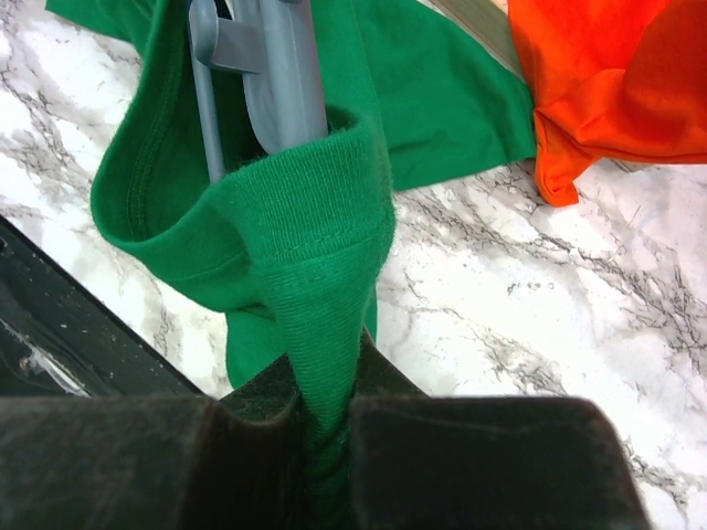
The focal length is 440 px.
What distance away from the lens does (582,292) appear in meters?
0.39

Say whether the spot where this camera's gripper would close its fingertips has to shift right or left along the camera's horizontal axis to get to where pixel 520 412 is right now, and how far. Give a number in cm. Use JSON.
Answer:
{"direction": "right", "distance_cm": 2.0}

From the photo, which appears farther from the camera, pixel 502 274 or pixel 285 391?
pixel 502 274

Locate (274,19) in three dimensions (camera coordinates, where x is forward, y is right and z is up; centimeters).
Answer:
(8.3, -1.6, 4.7)

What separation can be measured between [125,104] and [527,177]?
36.5 centimetres

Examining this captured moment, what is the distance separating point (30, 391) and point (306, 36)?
426 mm

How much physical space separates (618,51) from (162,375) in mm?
476

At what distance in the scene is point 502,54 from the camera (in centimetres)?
37.6

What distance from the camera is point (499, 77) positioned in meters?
0.37

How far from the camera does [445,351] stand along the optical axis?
384 mm

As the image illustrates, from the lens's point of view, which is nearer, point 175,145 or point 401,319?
point 175,145

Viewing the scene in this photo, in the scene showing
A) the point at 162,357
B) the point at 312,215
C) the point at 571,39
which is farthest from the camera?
the point at 162,357

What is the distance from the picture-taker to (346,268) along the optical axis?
0.281ft

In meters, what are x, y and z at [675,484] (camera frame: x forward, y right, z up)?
(0.384, 0.286, -0.194)

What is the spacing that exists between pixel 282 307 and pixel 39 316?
0.40 m

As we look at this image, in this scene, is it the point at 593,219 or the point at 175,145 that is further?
the point at 593,219

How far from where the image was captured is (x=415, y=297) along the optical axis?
1.260 ft

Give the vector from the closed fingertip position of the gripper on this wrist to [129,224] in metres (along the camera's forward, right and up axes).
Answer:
(0.021, -0.082, 0.035)

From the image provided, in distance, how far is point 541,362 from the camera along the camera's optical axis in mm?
385

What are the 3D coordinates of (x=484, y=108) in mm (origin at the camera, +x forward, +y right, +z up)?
(371, 111, 136)

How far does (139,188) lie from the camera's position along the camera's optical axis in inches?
6.70

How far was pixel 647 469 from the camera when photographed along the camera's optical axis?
0.38m

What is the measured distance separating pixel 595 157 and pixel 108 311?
0.43 metres

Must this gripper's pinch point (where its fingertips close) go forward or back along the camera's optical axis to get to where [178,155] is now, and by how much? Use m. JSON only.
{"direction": "forward", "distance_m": 0.028}

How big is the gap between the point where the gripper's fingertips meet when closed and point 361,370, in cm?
5.7

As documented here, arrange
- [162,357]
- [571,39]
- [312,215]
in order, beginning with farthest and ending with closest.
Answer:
[162,357] > [571,39] > [312,215]

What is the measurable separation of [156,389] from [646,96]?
433 mm
